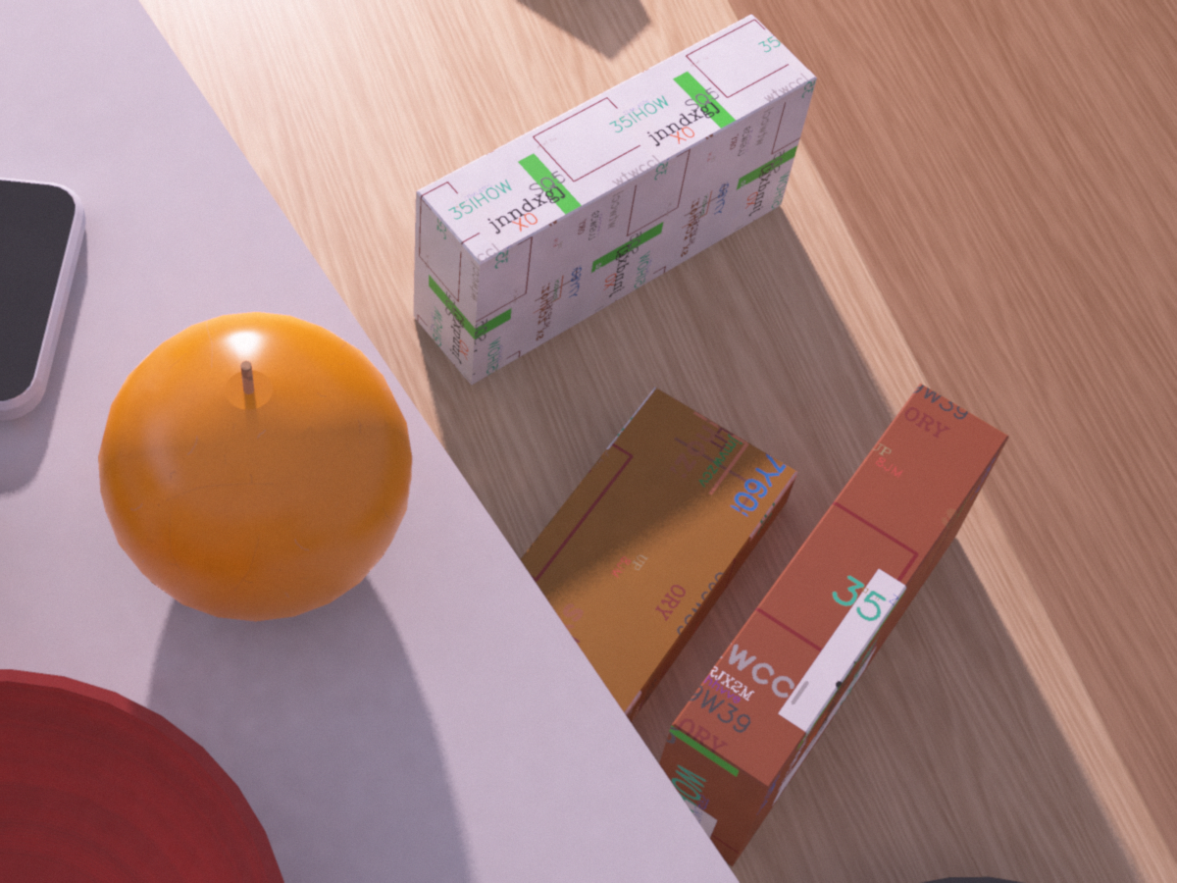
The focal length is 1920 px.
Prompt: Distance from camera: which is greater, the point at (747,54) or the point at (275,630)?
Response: The point at (747,54)

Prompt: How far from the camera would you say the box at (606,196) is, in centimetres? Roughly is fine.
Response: Around 75 centimeters

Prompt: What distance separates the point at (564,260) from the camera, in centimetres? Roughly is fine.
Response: Around 77 centimeters

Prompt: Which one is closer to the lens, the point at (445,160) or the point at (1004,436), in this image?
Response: The point at (1004,436)

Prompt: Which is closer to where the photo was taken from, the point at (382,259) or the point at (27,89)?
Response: The point at (27,89)

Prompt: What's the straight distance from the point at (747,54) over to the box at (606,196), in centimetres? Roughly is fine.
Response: Around 10 centimeters

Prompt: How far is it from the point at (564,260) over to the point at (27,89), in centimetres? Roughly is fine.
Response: Around 26 centimeters

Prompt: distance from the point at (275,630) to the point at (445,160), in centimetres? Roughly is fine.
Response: Around 41 centimeters

